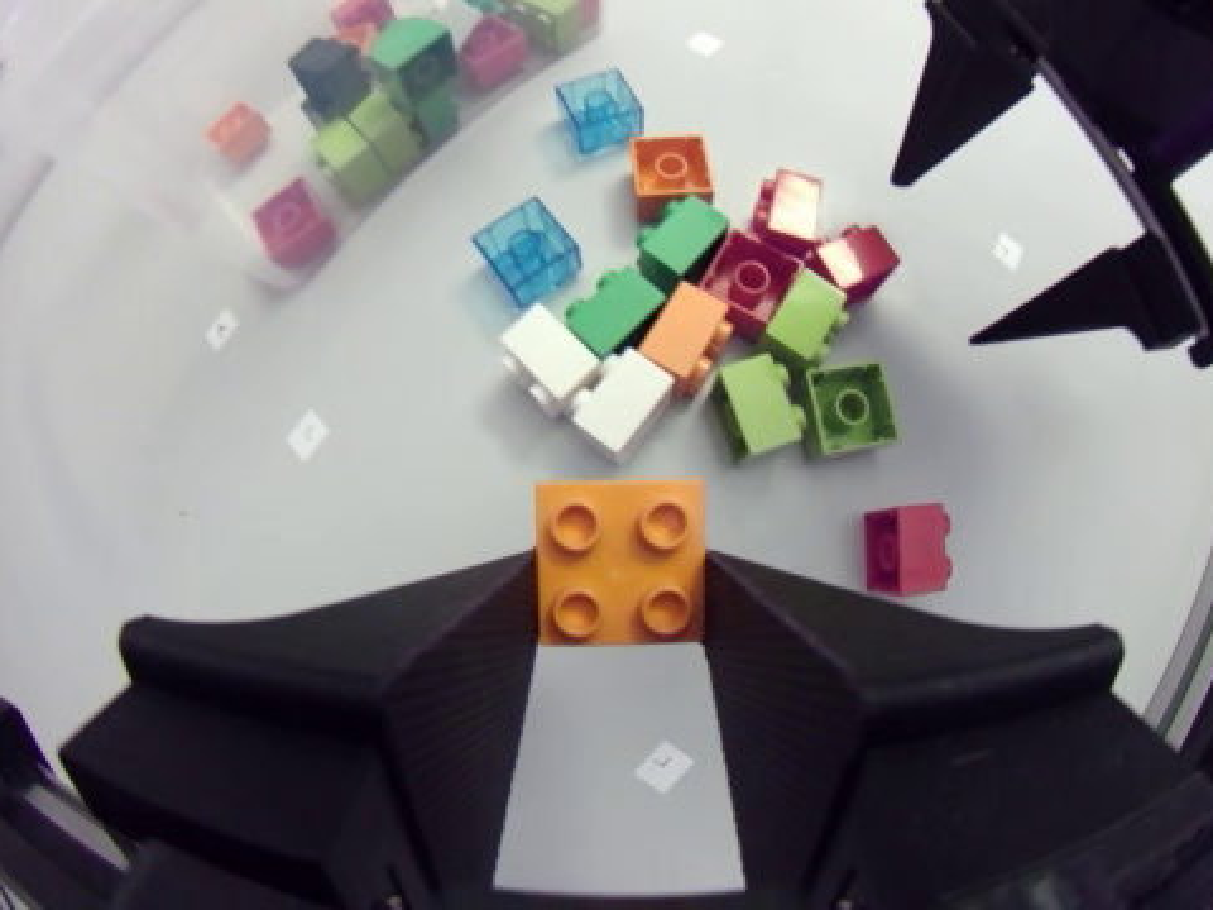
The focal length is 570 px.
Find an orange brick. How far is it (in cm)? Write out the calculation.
Position in the image: (622, 562)
Edge pixels: (619, 481), (619, 643)
Apparent size = 643 - 481 = 162 px
Real size ≈ 3.1 cm
Depth = focal length · real size / apparent size = 570 · 3.1 / 162 = 10.9 cm
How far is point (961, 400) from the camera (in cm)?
21.6
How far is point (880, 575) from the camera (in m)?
0.19
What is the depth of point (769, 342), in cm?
19.7
